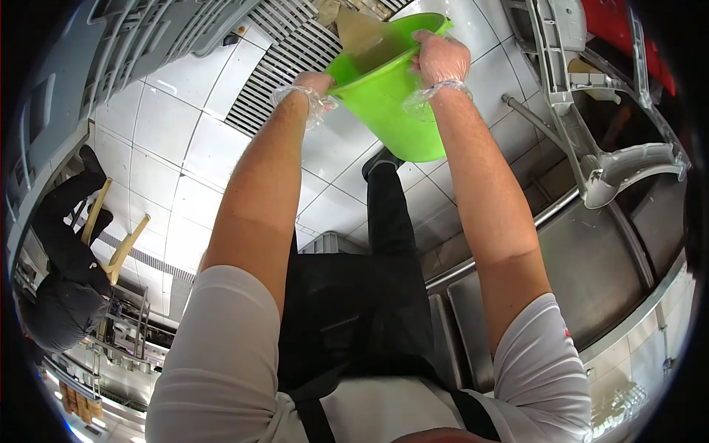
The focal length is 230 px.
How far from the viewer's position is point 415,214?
1211 millimetres

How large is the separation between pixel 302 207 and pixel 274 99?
749 millimetres

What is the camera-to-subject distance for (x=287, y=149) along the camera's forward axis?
0.25 m

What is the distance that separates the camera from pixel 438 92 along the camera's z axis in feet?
0.77

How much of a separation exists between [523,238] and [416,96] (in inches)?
8.31

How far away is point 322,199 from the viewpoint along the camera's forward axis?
1.01 metres

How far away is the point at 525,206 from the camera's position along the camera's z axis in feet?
0.70

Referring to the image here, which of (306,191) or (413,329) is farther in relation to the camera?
(306,191)

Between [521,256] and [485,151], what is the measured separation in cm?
12.8

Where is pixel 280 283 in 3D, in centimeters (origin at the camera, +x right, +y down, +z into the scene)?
(-7.3, 6.0, 21.0)

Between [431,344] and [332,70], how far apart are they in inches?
26.99

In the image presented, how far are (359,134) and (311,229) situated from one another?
22.49 inches

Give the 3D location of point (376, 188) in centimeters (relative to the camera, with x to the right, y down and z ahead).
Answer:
(7.4, -11.2, 74.5)

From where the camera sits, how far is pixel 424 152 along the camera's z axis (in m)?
0.46

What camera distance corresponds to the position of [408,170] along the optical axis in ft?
3.05

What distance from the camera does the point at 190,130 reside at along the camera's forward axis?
0.63 metres

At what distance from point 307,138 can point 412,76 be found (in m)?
0.59

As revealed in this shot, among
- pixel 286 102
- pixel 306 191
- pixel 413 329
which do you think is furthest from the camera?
pixel 306 191

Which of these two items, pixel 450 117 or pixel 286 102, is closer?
pixel 450 117

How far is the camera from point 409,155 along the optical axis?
0.50m

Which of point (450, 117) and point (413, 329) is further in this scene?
point (413, 329)

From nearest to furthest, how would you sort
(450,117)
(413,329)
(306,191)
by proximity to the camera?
(450,117)
(413,329)
(306,191)

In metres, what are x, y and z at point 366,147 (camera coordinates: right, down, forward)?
(0.044, -0.276, 0.808)
